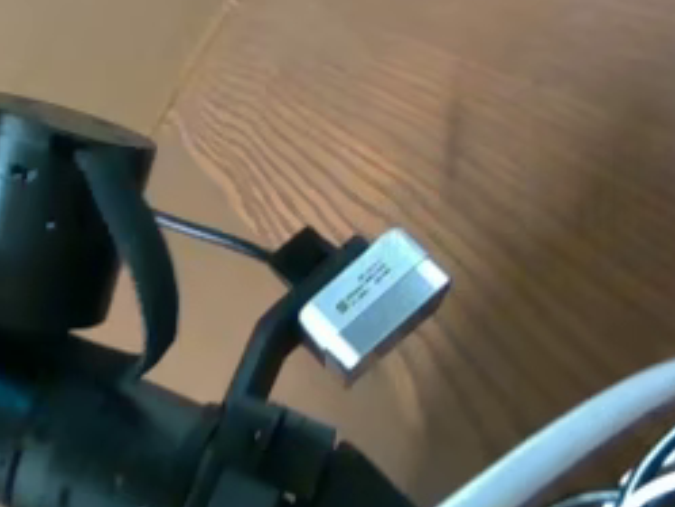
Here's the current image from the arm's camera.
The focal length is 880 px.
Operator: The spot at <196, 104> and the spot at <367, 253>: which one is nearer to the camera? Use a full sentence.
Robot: In this photo, of the spot at <196, 104> and the spot at <367, 253>, the one closer to the camera is the spot at <367, 253>.
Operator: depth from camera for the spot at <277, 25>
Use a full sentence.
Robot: Judging by eye, the spot at <277, 25> is 26.3 inches from the camera.
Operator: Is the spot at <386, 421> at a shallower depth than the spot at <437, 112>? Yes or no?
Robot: Yes
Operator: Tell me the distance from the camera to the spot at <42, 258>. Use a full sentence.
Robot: The camera depth at the spot at <42, 258> is 9.3 inches.
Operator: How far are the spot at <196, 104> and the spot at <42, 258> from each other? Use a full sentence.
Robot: The vector from the spot at <196, 104> to the spot at <42, 258> has a length of 20.3 inches.
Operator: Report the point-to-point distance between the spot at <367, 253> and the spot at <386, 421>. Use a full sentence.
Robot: The real-world distance between the spot at <367, 253> and the spot at <386, 421> is approximately 5.2 inches.
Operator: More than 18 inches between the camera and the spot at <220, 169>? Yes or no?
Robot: Yes
